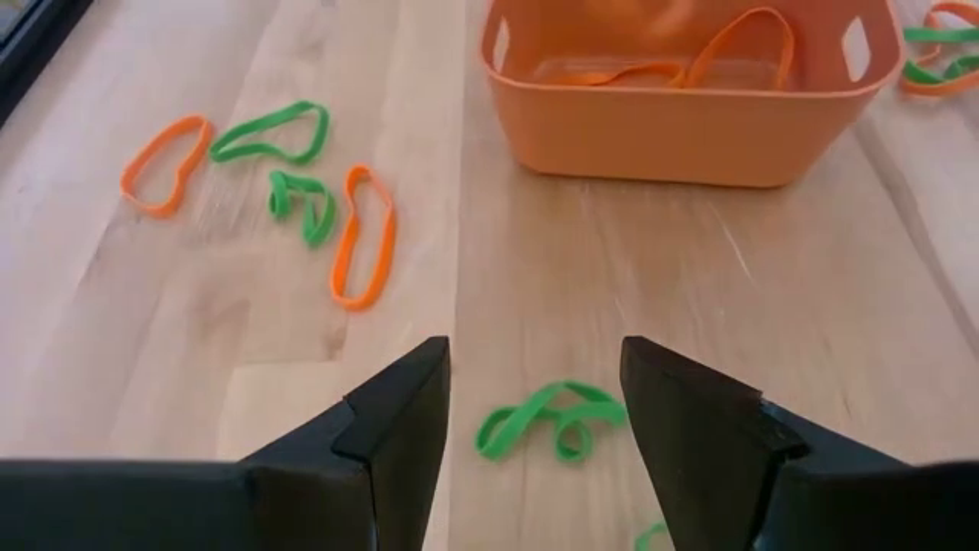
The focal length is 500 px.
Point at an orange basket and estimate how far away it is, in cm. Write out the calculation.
Position in the image: (725, 132)
Edges: (493, 93), (875, 93)
Size in the image = 875 - 493 = 382 px
Real size ≈ 13.2 cm
Distance = focal length · real size / size in the image = 500 · 13.2 / 382 = 17.3 cm
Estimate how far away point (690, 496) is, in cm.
7.8
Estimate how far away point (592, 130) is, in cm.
19.8
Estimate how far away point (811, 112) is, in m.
0.171
